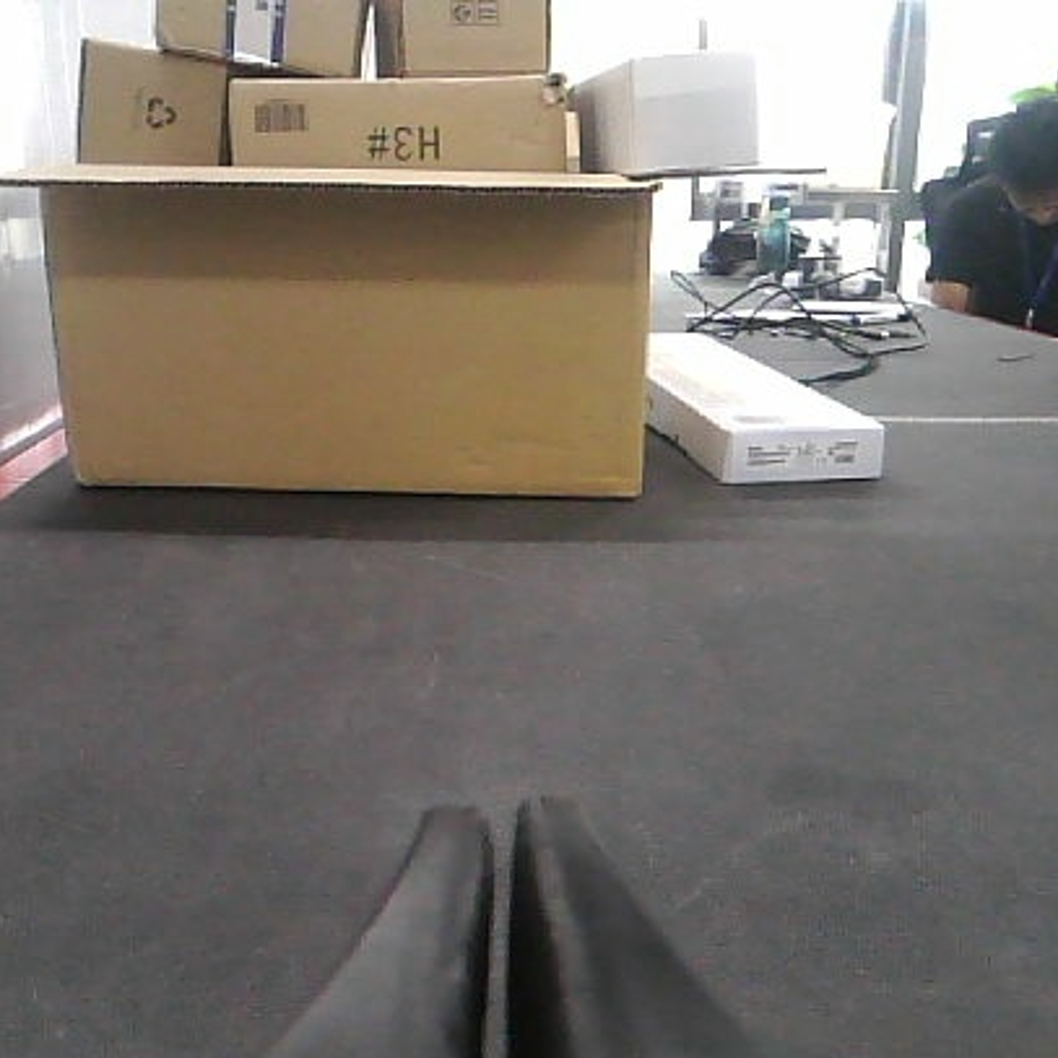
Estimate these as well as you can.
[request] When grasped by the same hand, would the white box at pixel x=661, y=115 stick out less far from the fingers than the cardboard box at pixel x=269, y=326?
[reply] Yes.
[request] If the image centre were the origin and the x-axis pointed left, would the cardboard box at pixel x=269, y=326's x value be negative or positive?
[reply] Positive.
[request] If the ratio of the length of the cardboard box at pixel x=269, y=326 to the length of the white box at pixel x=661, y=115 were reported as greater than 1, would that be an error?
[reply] No.
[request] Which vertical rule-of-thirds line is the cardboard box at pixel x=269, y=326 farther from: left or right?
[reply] Right.
